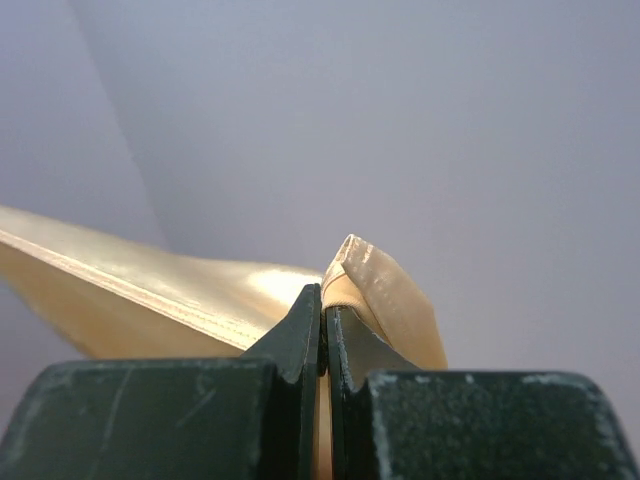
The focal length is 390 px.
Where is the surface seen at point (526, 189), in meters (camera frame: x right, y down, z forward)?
(0.169, -0.049, 0.334)

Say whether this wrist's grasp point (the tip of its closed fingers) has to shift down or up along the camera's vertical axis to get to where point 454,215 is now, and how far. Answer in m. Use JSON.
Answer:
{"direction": "up", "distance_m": 0.048}

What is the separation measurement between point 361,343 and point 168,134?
0.626 metres

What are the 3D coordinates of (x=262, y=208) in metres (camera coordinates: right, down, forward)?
(-0.091, -0.053, 0.550)

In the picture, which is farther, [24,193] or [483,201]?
[24,193]

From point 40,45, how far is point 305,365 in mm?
720

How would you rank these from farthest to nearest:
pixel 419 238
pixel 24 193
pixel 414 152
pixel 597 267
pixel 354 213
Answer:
pixel 24 193, pixel 354 213, pixel 419 238, pixel 414 152, pixel 597 267

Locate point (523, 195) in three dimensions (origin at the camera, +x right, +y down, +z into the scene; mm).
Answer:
(168, -44, 337)

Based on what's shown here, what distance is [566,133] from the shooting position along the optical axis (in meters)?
0.309

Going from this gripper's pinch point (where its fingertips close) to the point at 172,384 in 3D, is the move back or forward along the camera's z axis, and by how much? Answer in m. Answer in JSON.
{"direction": "back", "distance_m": 0.117}

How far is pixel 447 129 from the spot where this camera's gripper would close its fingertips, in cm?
26.4

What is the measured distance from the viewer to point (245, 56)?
468mm

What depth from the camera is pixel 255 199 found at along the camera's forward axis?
551mm

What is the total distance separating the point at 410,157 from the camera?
38.5cm

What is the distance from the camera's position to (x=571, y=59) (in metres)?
0.299

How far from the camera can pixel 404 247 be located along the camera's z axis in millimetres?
431

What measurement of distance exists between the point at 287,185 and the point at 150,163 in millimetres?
328

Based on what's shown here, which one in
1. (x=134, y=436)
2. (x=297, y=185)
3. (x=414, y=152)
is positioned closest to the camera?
(x=134, y=436)

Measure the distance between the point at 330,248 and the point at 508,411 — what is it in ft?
1.544

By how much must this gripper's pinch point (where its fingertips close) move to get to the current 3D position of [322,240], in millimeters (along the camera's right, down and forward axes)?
(-6, -25, 353)

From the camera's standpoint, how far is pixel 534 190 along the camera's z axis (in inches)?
13.03

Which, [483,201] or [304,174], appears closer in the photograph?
[483,201]

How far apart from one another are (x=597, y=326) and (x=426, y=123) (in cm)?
23.6

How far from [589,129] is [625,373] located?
0.216 meters

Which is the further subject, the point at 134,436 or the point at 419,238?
the point at 419,238

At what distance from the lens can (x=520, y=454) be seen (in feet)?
0.096

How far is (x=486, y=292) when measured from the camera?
394 mm
